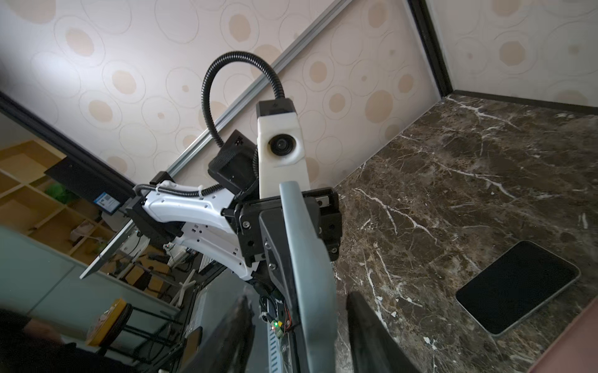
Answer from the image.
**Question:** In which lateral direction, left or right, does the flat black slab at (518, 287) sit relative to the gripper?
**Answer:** right

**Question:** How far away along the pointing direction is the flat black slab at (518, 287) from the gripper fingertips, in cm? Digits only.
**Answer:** 14.9

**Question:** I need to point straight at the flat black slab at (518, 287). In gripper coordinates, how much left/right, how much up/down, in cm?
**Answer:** 33.1 right and 18.3 down

